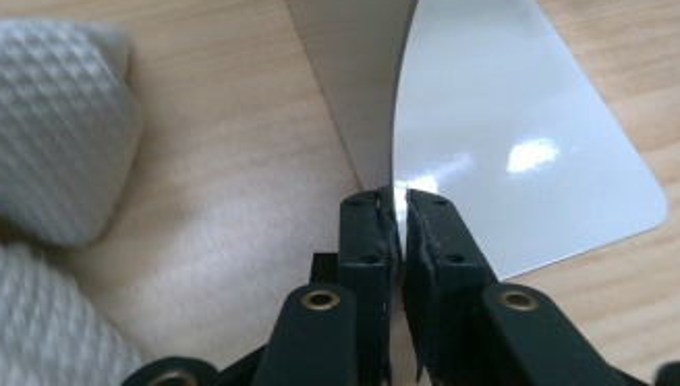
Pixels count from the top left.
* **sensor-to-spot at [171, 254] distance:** 11.0 cm
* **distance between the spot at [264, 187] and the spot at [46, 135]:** 5.0 cm
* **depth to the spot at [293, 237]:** 11.4 cm
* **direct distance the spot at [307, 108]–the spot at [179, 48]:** 4.4 cm
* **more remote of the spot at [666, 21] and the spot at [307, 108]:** The spot at [666, 21]
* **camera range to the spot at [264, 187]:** 12.0 cm
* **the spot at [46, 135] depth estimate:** 8.3 cm
